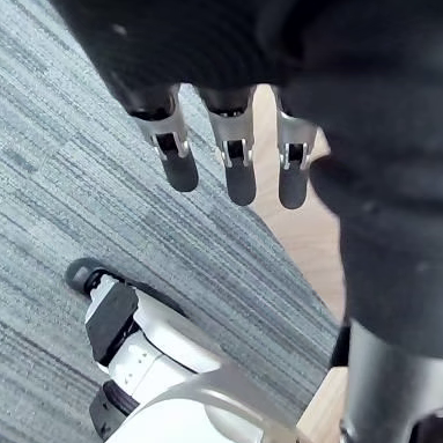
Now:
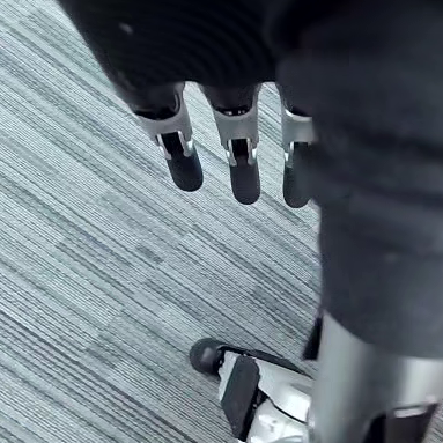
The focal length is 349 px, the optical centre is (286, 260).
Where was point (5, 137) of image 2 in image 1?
out of view
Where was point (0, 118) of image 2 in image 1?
out of view
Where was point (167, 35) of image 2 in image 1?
on the gripper
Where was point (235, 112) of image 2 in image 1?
on the gripper
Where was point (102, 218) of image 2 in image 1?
out of view
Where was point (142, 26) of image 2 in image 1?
on the gripper
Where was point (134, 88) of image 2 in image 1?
on the gripper
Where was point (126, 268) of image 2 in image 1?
out of view
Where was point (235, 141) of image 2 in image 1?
on the gripper
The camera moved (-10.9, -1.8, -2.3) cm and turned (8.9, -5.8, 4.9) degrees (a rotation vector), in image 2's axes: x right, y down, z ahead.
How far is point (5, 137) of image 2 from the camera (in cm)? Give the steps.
Same point in image 1: out of view, so can't triangulate
Estimated depth ≈ 56.0 cm
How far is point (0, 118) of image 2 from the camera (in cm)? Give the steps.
Same point in image 1: out of view, so can't triangulate
Estimated depth ≈ 56.5 cm
